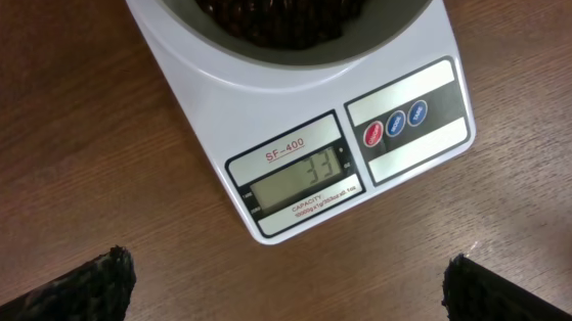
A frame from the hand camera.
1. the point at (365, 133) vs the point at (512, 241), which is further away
point at (512, 241)
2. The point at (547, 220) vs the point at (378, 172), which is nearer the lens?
point at (378, 172)
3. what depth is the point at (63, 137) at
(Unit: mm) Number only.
194
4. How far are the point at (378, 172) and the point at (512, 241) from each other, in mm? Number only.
130
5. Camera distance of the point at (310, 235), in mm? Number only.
222
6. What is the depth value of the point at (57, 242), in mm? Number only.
205
